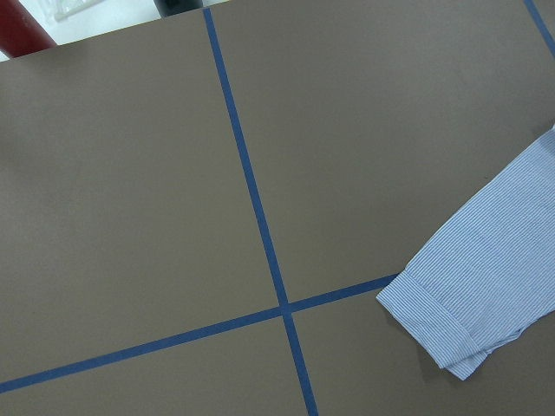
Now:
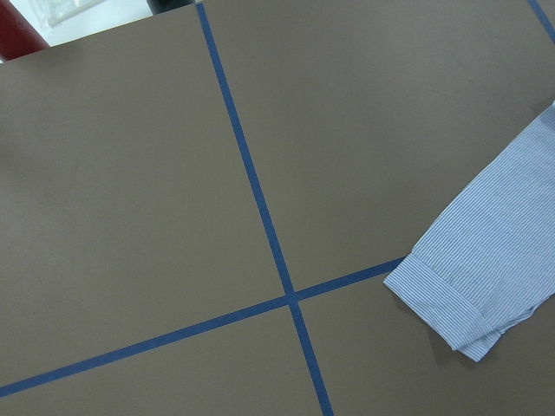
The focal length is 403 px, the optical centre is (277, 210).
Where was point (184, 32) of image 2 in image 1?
[190, 37]
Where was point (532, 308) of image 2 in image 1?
[519, 329]
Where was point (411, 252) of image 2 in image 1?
[404, 269]
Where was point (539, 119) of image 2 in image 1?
[539, 141]
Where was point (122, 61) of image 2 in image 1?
[127, 63]
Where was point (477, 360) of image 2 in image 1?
[463, 378]
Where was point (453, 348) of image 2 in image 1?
[441, 366]
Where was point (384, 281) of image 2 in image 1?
[377, 297]
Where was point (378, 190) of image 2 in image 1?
[375, 206]
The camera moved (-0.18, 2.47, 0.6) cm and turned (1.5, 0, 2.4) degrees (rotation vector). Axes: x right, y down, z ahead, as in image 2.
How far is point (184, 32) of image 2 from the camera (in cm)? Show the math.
Match in image 1: (190, 37)
Lens distortion: small
Corrected for the turn = (190, 37) rotated by (-1.5, 0, -2.4) degrees = (184, 53)
Shift in y = 53 − 32 = 21 px
Pixels from centre = 53 − 210 = -157 px
Depth = (focal length × move down − pixels from centre × move ahead) / shift = (403 × 2.47 − (-157) × 0.6) / 21 = (995.41 − (-94.2)) / 21 = 1089.61 / 21 = 51.9 cm
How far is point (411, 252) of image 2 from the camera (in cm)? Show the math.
Match in image 1: (404, 269)
Lens distortion: small
Corrected for the turn = (404, 269) rotated by (-1.5, 0, -2.4) degrees = (407, 274)
Shift in y = 274 − 252 = 22 px
Pixels from centre = 274 − 210 = 64 px
Depth = (focal length × move down − pixels from centre × move ahead) / shift = (403 × 2.47 − 64 × 0.6) / 22 = (995.41 − 38.4) / 22 = 957.01 / 22 = 43.5 cm
